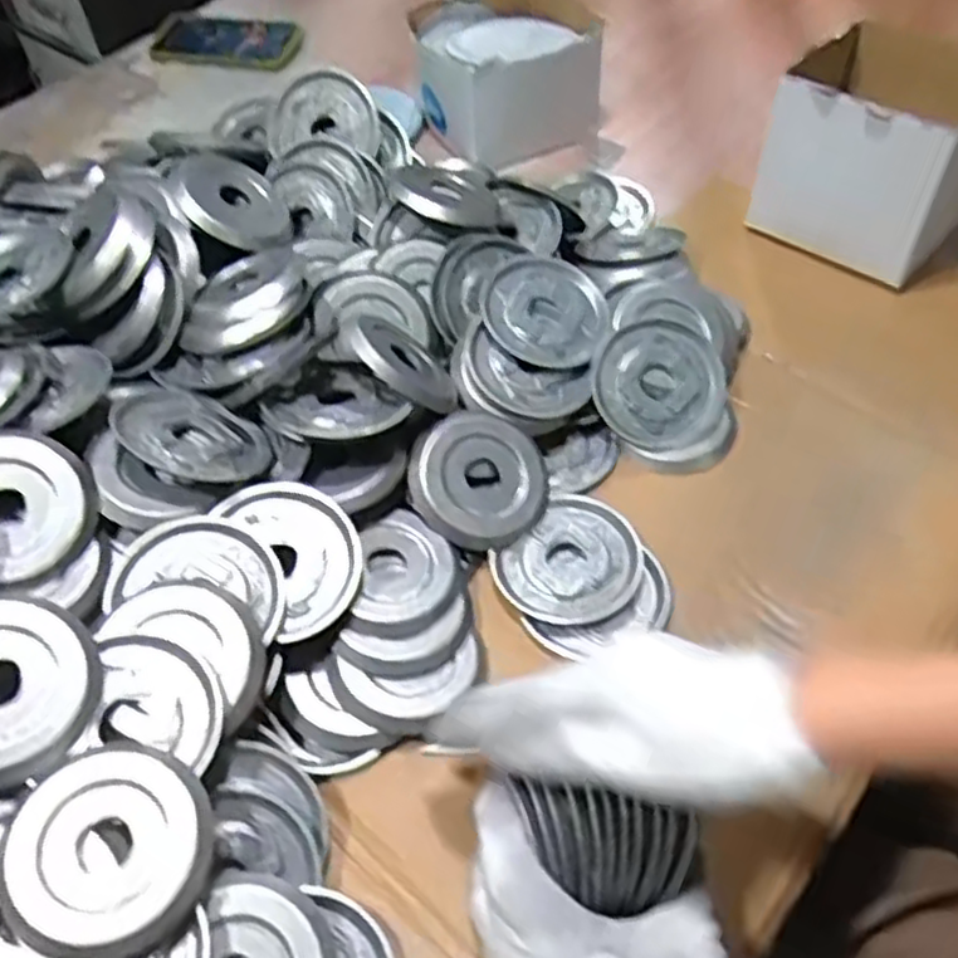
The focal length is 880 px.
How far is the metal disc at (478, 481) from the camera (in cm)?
52.3
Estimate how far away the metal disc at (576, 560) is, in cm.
50.9
